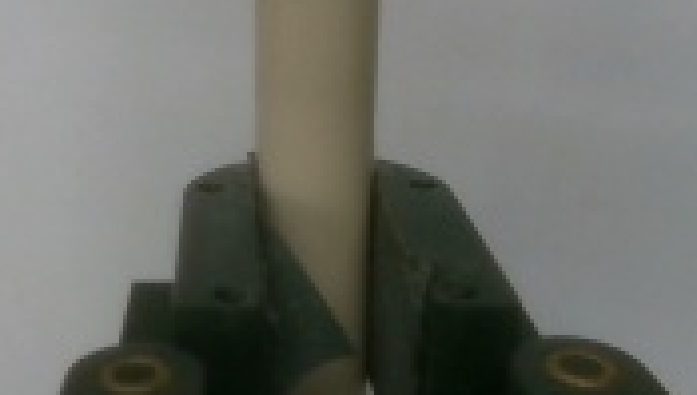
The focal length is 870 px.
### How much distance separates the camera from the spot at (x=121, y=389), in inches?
2.7 in

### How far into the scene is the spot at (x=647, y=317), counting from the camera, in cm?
16.4 cm

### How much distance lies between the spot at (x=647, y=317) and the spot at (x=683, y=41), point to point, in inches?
2.2 in

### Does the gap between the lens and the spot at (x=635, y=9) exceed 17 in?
No

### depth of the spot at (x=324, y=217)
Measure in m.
0.093 m

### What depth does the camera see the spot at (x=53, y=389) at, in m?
0.163 m

